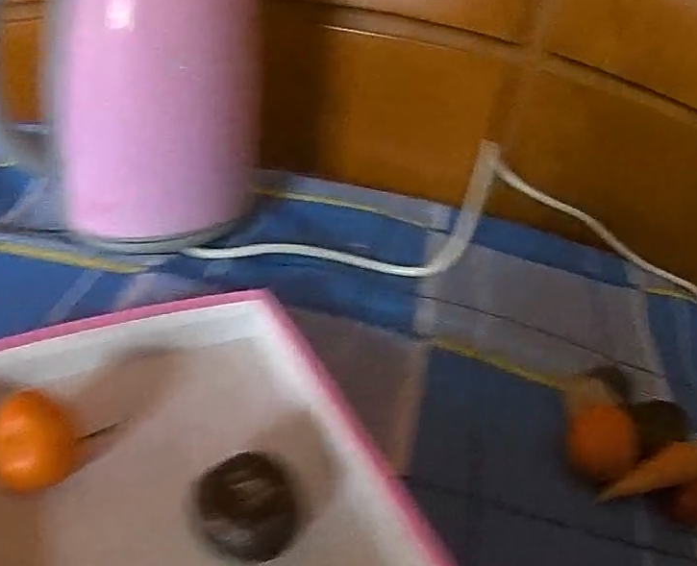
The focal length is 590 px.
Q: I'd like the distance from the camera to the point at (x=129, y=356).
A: From the lens, the point at (x=129, y=356) is about 11.0 in away.
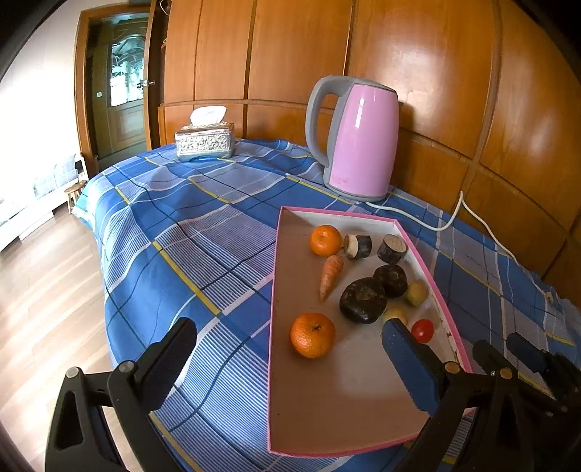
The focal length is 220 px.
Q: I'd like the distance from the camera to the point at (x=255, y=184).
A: From the lens, the point at (x=255, y=184) is about 17.1 in away.
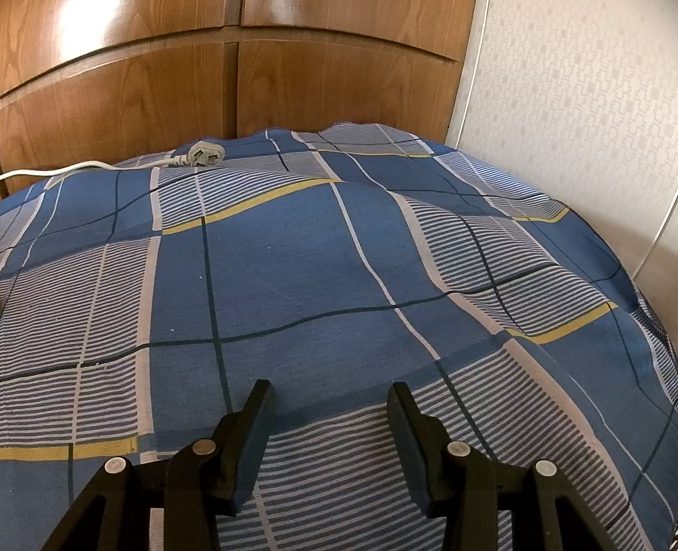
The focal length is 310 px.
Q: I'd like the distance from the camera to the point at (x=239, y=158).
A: From the lens, the point at (x=239, y=158) is about 12.0 in away.
